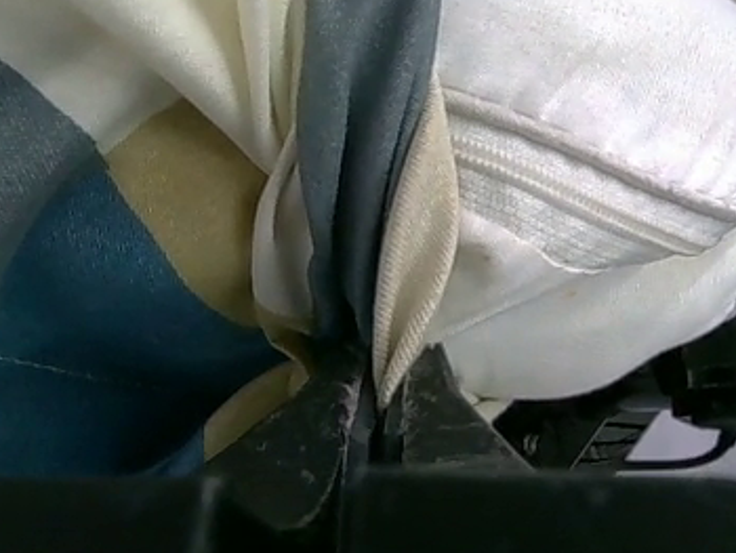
How far off is the point at column 442, row 377 from whoever took this picture?
Roughly 4.5 in.
Compute the depth of the point at column 162, row 141 in camera coordinates.
Roughly 5.6 in.
i need the depth for the point at column 11, row 316
Roughly 5.8 in.
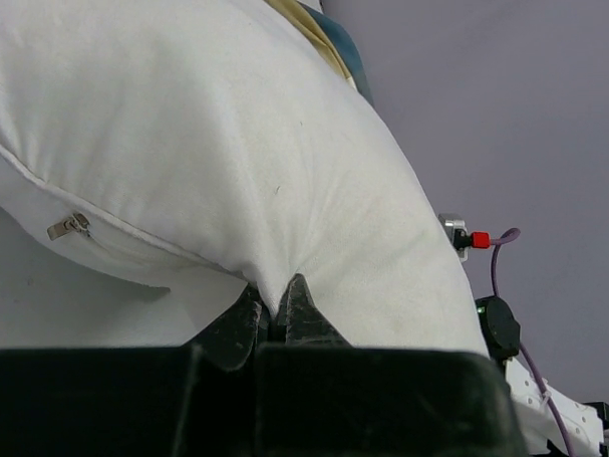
How far off is the point at column 549, row 145 from whoever took this picture?
Roughly 27.1 in.
Compute the depth of the point at column 354, row 231 in camera coordinates.
Roughly 6.7 in.
i need the depth for the point at column 236, row 187
Roughly 5.1 in.
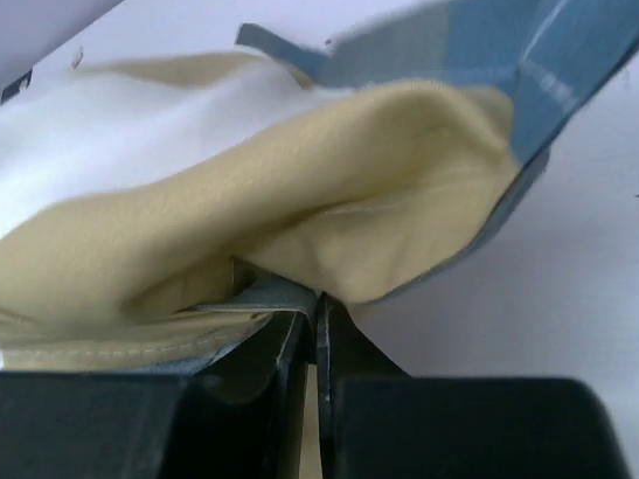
How far off is the point at column 549, row 326 from whoever took this picture?
Roughly 9.3 in.
Compute the depth of the point at column 609, row 222 in camera coordinates.
Roughly 9.1 in.
i need the depth for the point at column 548, row 238
Roughly 9.8 in.
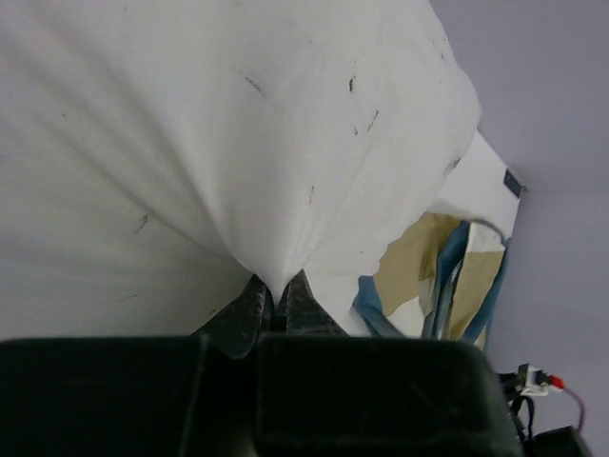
How far off is the point at column 27, row 122 from whoever took this picture?
Roughly 8.1 in.
Compute the depth of the point at column 574, row 29 in camera coordinates.
Roughly 16.5 in.
i need the depth for the point at column 545, row 200
Roughly 33.7 in.
